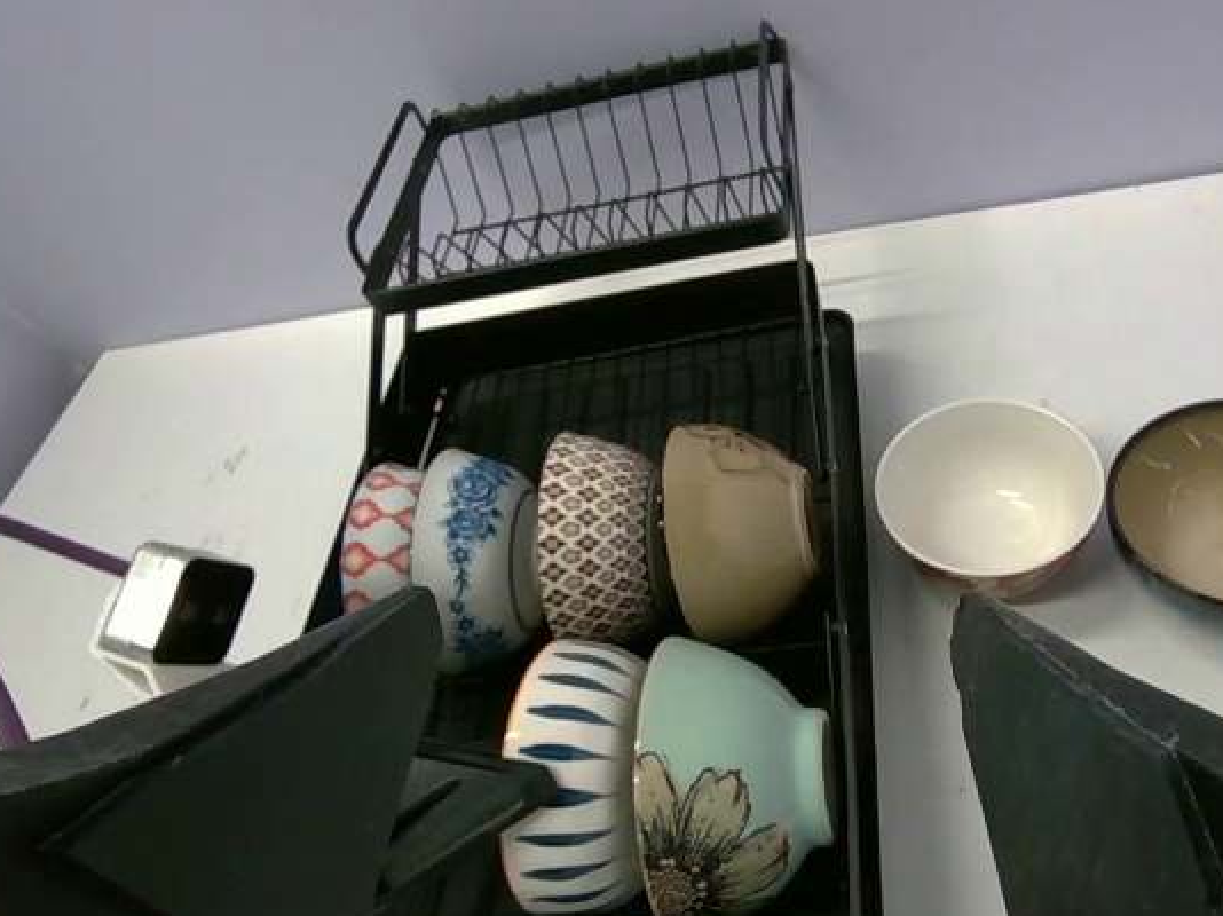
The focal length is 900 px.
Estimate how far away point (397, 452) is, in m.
0.57
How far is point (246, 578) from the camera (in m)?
0.36
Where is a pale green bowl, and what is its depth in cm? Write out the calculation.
Location: (731, 775)
Edges: (634, 790), (828, 782)
Span in the image = √((828 - 634)² + (790 - 782)²) = 194 px
Physical span ≈ 7.5 cm
Depth = focal length · physical span / span in the image = 900 · 7.5 / 194 = 34.8 cm
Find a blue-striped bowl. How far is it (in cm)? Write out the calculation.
Location: (569, 855)
Edges: (569, 913), (575, 643)
Span in the image = √((575 - 569)² + (913 - 643)²) = 270 px
Physical span ≈ 10.7 cm
Depth = focal length · physical span / span in the image = 900 · 10.7 / 270 = 35.7 cm
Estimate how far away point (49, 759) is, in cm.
7.8
